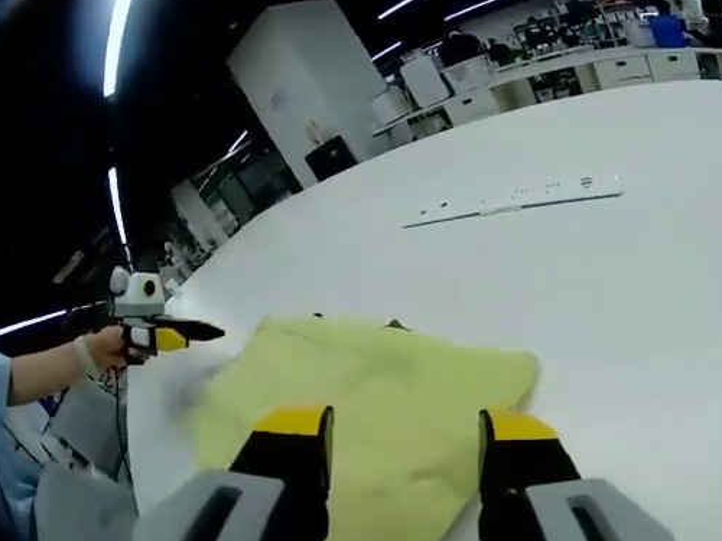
Operator: Estimate depth: the point at (298, 221).
Robot: 35.1 inches.
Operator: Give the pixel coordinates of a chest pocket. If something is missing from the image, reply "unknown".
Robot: unknown
